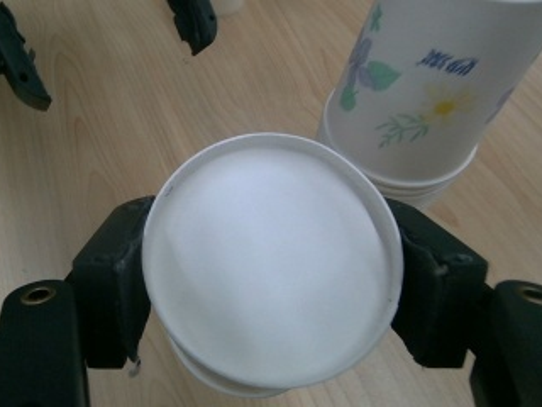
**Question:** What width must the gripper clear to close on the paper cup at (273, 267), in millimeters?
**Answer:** 53mm

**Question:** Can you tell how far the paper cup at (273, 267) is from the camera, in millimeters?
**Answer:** 80mm

